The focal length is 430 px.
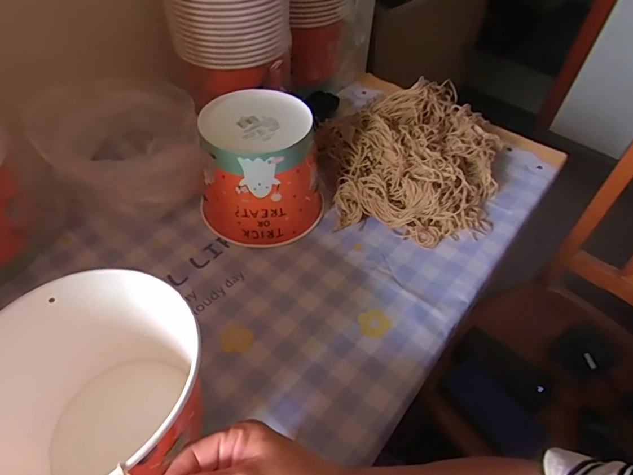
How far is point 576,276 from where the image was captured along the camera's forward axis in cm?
88.4

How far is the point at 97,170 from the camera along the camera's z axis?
1.661 ft

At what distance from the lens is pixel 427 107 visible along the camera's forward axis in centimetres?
66.9

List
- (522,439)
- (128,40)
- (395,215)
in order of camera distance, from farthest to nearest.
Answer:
1. (128,40)
2. (522,439)
3. (395,215)

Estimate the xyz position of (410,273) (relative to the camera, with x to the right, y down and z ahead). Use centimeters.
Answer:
(11.4, 4.4, 51.7)

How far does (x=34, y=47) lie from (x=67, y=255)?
20.62 inches

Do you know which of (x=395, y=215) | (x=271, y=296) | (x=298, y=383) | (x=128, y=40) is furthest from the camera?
(x=128, y=40)

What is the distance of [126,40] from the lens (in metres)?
0.836

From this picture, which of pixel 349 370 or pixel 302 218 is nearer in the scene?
pixel 349 370

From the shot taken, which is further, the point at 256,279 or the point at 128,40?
the point at 128,40

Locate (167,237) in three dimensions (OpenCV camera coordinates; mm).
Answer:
(-190, 0, 543)

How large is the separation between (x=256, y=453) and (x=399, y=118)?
1.682 ft

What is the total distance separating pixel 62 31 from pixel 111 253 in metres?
0.540

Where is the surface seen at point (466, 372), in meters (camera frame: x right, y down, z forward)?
(0.250, 0.225, 0.711)

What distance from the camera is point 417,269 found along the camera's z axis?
52.1 cm

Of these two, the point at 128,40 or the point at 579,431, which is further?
the point at 128,40

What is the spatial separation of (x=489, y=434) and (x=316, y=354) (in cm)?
40.4

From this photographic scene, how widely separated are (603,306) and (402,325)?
2.079 feet

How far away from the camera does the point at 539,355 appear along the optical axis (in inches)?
31.39

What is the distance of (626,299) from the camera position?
2.730 feet

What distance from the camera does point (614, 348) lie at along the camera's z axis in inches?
31.24

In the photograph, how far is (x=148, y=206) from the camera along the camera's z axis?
1.801 feet

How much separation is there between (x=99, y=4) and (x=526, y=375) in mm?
1019
